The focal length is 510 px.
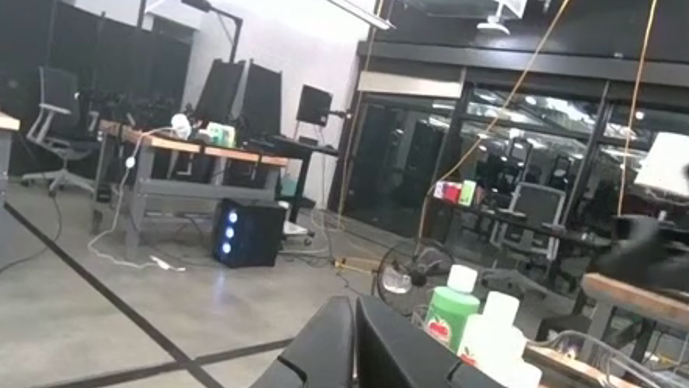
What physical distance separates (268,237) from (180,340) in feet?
4.979

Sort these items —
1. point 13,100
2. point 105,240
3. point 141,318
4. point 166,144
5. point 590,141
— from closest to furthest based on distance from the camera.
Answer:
point 141,318
point 166,144
point 105,240
point 13,100
point 590,141

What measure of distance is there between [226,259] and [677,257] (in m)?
3.432

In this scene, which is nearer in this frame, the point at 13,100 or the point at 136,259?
the point at 136,259

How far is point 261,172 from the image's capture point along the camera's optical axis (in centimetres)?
390.0

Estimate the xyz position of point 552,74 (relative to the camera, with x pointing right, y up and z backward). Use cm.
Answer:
(184.0, 105.9, -466.0)

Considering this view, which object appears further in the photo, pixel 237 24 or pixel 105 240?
pixel 237 24

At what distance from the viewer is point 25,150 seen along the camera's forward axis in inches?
166.60

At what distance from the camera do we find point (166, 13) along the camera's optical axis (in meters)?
4.523

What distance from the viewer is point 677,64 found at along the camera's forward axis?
4122mm

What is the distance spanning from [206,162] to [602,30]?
137.00 inches

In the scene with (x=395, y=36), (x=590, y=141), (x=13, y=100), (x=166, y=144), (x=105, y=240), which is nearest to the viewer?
(x=166, y=144)

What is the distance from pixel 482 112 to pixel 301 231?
2.107m

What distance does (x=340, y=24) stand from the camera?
5593 mm

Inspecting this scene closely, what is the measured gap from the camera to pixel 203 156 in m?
3.495

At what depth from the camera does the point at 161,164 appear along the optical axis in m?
3.495

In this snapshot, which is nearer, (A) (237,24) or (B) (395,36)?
(A) (237,24)

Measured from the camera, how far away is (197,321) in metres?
2.609

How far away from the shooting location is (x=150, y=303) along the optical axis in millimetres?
2704

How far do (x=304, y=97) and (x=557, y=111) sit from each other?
2.277 m

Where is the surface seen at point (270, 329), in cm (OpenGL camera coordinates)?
(-41.6, -75.7, -275.3)

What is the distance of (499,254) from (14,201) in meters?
4.203

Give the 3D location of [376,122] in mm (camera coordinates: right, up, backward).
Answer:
(336, 772, -5588)
